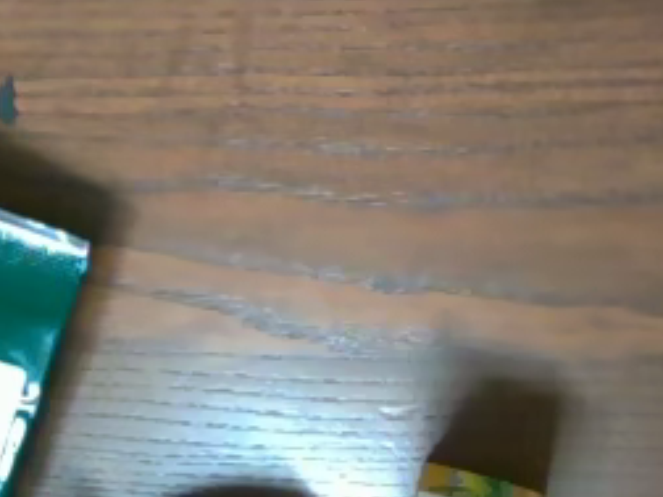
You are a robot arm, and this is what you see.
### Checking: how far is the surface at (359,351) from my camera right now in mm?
approximately 275 mm

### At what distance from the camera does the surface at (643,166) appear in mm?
approximately 254 mm

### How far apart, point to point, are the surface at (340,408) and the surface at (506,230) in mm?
approximately 77 mm

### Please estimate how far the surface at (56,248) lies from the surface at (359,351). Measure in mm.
approximately 100 mm

